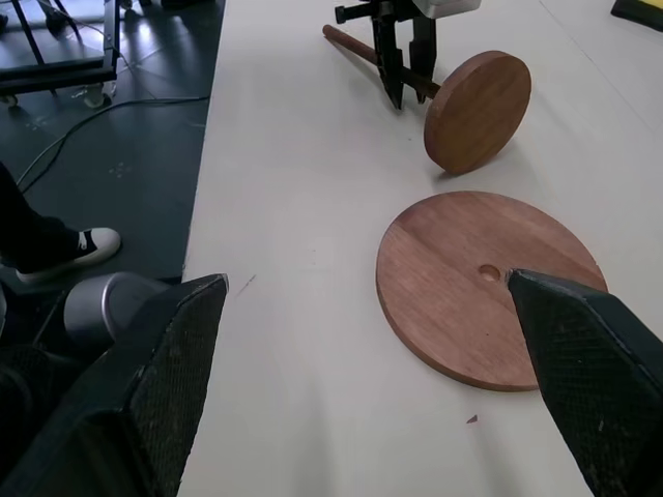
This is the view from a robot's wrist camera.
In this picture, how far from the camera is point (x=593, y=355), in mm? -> It's 71 mm away.
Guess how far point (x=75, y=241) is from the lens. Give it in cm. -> About 114.7 cm from the camera.
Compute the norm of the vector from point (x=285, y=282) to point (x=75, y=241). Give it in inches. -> That's roughly 44.2 in.
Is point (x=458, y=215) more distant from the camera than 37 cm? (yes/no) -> no
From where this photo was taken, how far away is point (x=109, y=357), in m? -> Somewhere near 0.063 m.
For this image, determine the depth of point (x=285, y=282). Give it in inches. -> I'd say 10.2 in.
